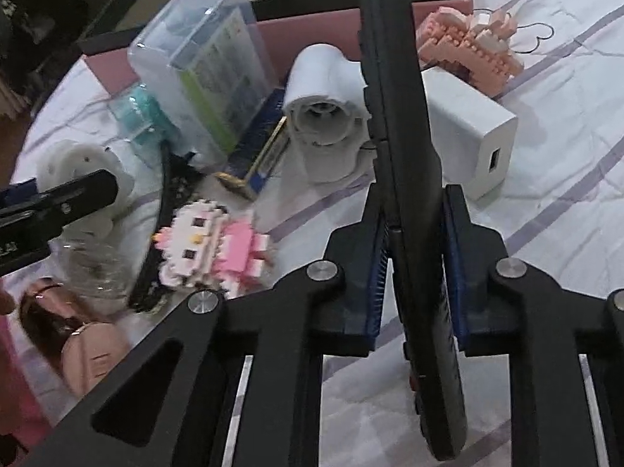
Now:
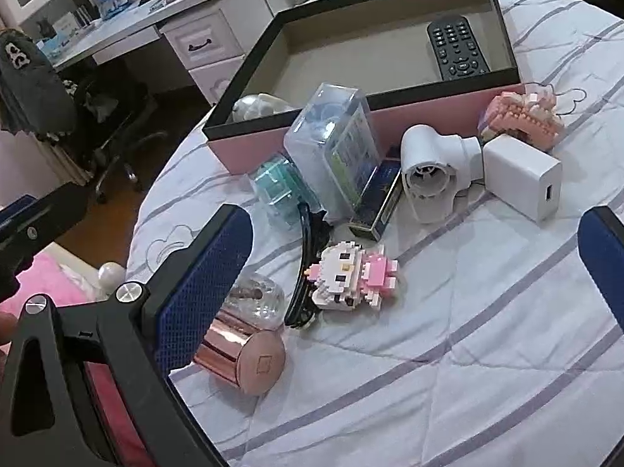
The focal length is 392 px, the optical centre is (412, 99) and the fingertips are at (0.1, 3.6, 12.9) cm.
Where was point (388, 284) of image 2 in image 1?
[253, 269]
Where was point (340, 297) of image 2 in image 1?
[188, 282]
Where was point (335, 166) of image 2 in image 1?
[193, 91]
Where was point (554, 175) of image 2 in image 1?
[503, 135]
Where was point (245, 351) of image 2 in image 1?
[74, 346]
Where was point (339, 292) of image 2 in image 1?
[187, 274]
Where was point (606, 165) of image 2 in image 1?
[575, 128]
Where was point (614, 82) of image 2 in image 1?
[590, 23]
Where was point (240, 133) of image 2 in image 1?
[116, 47]
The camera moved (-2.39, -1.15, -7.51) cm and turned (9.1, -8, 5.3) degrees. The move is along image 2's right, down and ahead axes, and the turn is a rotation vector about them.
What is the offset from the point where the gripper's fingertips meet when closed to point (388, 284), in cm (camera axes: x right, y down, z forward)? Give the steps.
Match in image 1: (253, 269)
Lens distortion: large, but it mostly cancels out here
With the camera's turn undone = (253, 269) rotated by (-9.1, 8, -5.3) degrees = (322, 352)
Parallax in y = 352 - 284 = 68 px
Pixels from centre = 352 - 99 = 253 px
Depth = (focal length * move down - pixels from centre * move ahead) / parallax = (392 * (-1.15) - 253 * (-7.51)) / 68 = (-450.8 - (-1900.03)) / 68 = 1449.23 / 68 = 21.3 cm
Right of the camera ≈ -1.4 cm
Down from the camera ≈ 10.9 cm
From the fingertips = (right, down, depth) - fingertips = (-1.4, 10.9, 21.3) - (0.1, 3.6, 12.9) = (-1.5, 7.3, 8.4) cm
Is that point where the fingertips would close? no
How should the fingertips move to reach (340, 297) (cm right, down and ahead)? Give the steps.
Match in image 1: (188, 282)
Lens distortion: too large to triangulate
Estimated depth ≈ 19.7 cm
Right of the camera ≈ -4.1 cm
Down from the camera ≈ 11.1 cm
From the fingertips = (right, down, depth) - fingertips = (-4.1, 11.1, 19.7) - (0.1, 3.6, 12.9) = (-4.2, 7.5, 6.8) cm
Is that point where the fingertips would close? no
